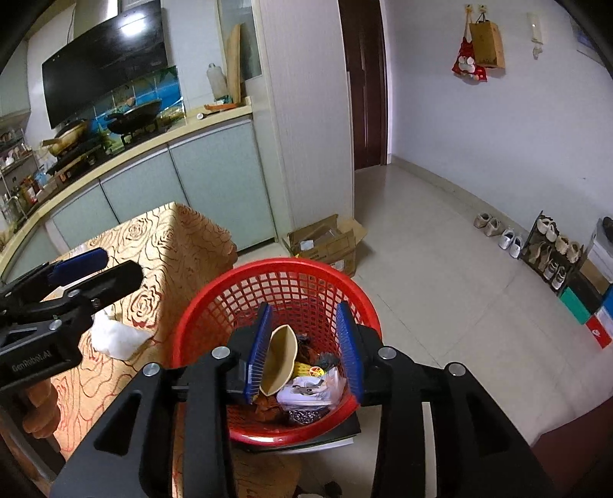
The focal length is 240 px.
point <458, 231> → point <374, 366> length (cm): 154
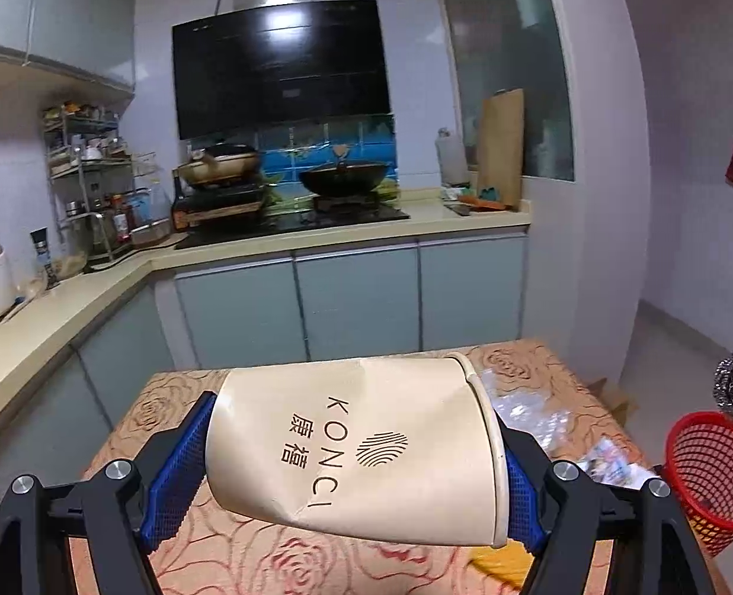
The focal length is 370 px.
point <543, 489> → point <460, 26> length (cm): 167
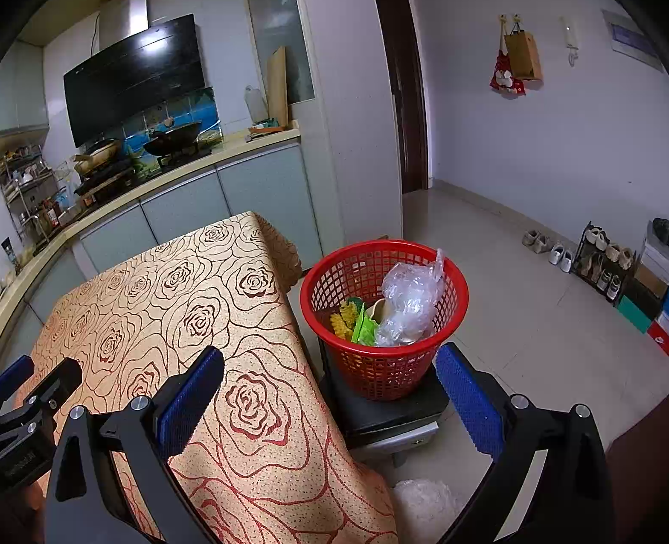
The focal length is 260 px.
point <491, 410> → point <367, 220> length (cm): 107
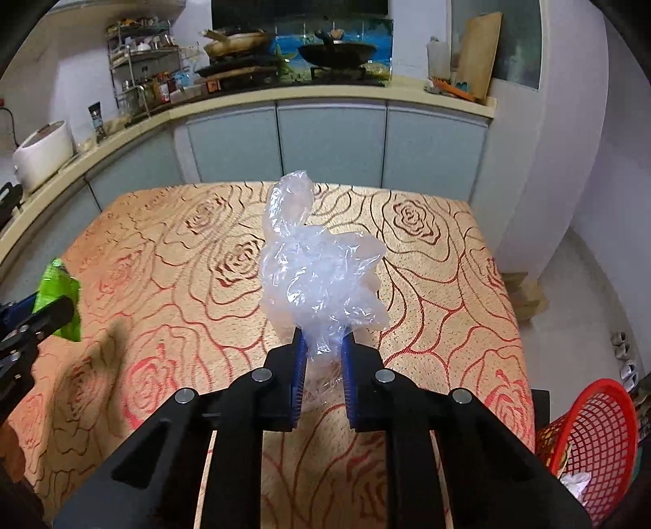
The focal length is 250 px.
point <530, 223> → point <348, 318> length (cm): 83
